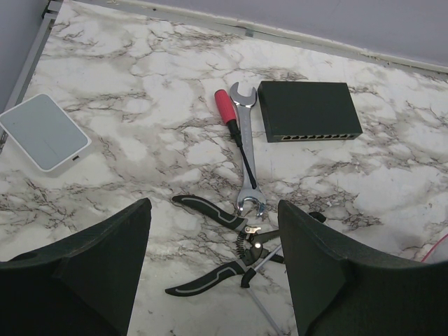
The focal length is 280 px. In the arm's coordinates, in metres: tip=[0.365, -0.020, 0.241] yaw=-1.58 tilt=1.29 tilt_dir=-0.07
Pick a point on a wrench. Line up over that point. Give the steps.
Wrench: at (243, 103)
Going straight down, the gripper lands at: (187, 255)
Gap right in the picture ≈ 0.076 m
Gap up in the picture ≈ 0.235 m
Picture right, in the arm's axes = (cos(yaw), sin(yaw)) = (cos(-1.58), sin(-1.58)) = (-0.009, -1.000)
Picture up, in the arm's axes = (-sin(yaw), cos(yaw)) = (1.000, -0.009)
Move = gap right × picture right + gap up × picture up = 0.076 × (-0.009, -1.000) + 0.235 × (1.000, -0.009) = (0.234, -0.078) m
Goal = tip + move = (0.365, -0.020) + (0.234, -0.078) = (0.599, -0.098) m
Distance to move = √(0.234² + (-0.078)²) = 0.247 m
Lined up already (within 0.02 m)? 0.247 ≥ 0.02, so no
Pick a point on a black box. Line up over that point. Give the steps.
Black box: at (301, 111)
Going straight down, the gripper lands at: (187, 255)
Gap right in the picture ≈ 0.167 m
Gap up in the picture ≈ 0.220 m
Picture right, in the arm's axes = (cos(yaw), sin(yaw)) = (cos(-1.58), sin(-1.58)) = (-0.009, -1.000)
Picture up, in the arm's axes = (-sin(yaw), cos(yaw)) = (1.000, -0.009)
Move = gap right × picture right + gap up × picture up = 0.167 × (-0.009, -1.000) + 0.220 × (1.000, -0.009) = (0.218, -0.169) m
Goal = tip + move = (0.365, -0.020) + (0.218, -0.169) = (0.583, -0.189) m
Distance to move = √(0.218² + (-0.169)²) = 0.276 m
Lined up already (within 0.02 m)? 0.276 ≥ 0.02, so no
